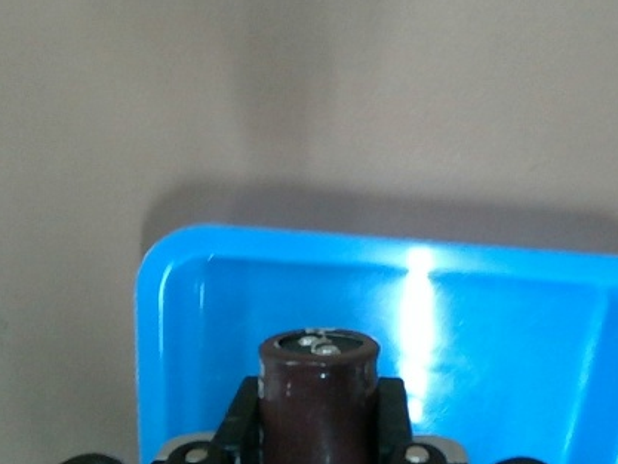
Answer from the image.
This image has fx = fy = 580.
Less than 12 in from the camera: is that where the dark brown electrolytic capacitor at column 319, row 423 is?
yes
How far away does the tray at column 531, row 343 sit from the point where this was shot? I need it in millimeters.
308 mm
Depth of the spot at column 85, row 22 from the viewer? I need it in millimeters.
271 mm
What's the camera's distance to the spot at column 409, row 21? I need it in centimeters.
26.1 cm
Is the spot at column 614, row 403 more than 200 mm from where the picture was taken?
yes
